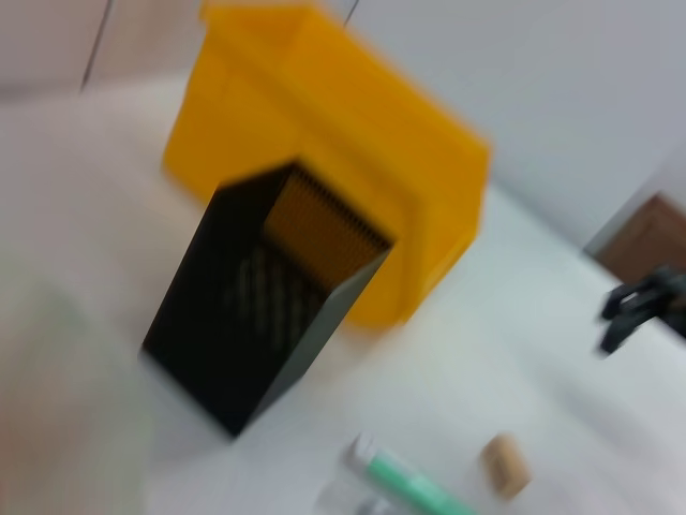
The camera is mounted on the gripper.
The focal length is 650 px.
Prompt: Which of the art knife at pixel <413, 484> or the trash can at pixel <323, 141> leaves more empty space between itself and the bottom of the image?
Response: the trash can

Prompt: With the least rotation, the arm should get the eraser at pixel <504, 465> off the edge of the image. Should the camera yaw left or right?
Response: left

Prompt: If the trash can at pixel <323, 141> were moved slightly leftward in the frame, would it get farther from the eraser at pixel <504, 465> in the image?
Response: yes

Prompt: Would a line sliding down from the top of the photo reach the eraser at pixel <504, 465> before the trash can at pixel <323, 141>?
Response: no

